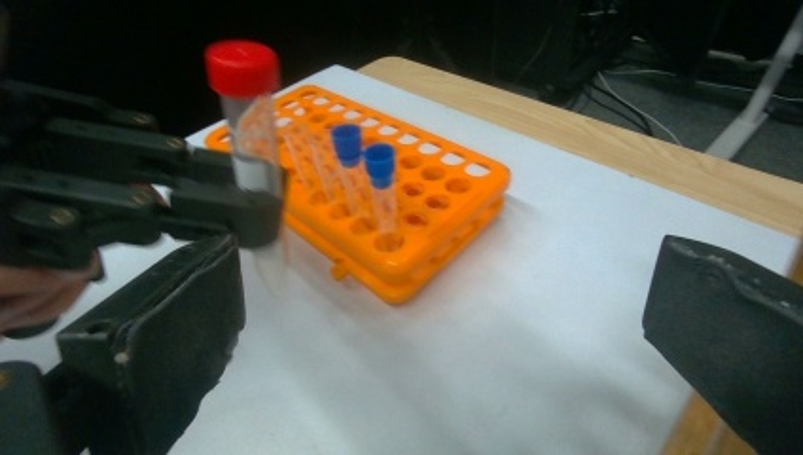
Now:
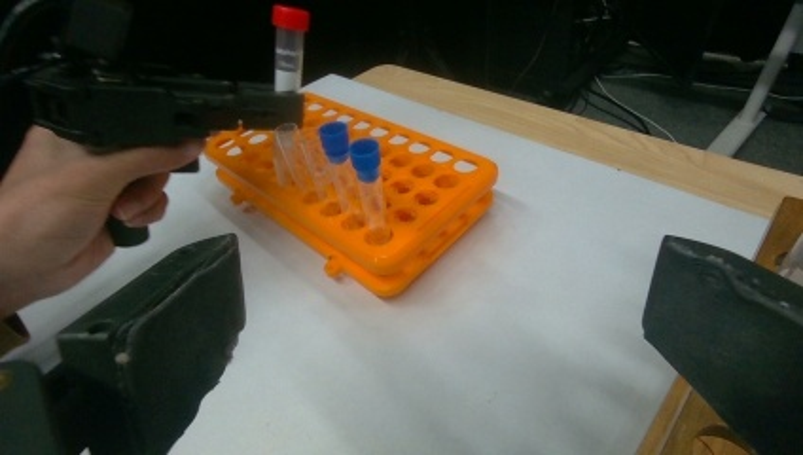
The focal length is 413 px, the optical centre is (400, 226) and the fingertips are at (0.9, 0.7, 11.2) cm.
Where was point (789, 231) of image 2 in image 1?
out of view
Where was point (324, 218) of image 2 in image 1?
[333, 221]
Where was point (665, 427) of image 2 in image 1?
[682, 450]
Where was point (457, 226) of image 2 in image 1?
[467, 231]
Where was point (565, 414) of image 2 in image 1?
[576, 431]
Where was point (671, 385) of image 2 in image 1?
[685, 404]
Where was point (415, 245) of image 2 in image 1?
[426, 252]
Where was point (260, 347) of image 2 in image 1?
[265, 351]
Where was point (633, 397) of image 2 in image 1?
[646, 414]
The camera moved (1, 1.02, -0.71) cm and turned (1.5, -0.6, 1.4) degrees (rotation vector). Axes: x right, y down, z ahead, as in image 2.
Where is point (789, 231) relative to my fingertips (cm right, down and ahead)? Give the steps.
Same point in image 1: out of view, so can't triangulate
Estimated depth ≈ 17.2 cm
Right of the camera = (x - centre x) * depth / focal length = (789 - 400) * 17.2 / 413 = 16.2 cm
Down from the camera = (y - centre y) * depth / focal length = (231 - 226) * 17.2 / 413 = 0.2 cm
From the fingertips = (right, down, depth) - fingertips = (16.2, 0.2, 17.2) - (0.9, 0.7, 11.2) = (15.3, -0.5, 6.0) cm
If I closed now, would that point be between the fingertips? no
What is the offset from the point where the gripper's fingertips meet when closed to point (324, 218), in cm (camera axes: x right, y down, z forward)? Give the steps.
Same point in image 1: (333, 221)
Lens distortion: small
Without the rotation = (333, 221) rotated by (-1.5, 0.6, -1.4) degrees = (337, 233)
Shift in y = 233 - 218 = 15 px
Pixels from centre = 233 - 226 = 7 px
Depth = (focal length * move down - pixels from centre * move ahead) / shift = (413 * 1.02 - 7 * (-0.71)) / 15 = (421.26 - (-4.97)) / 15 = 426.23 / 15 = 28.4 cm
Right of the camera = (x - centre x) * depth / focal length = (324 - 400) * 28.4 / 413 = -5.2 cm
Down from the camera = (y - centre y) * depth / focal length = (218 - 226) * 28.4 / 413 = -0.6 cm
From the fingertips = (right, down, depth) - fingertips = (-5.2, -0.6, 28.4) - (0.9, 0.7, 11.2) = (-6.1, -1.3, 17.2) cm
If I closed now, would that point be between the fingertips? no
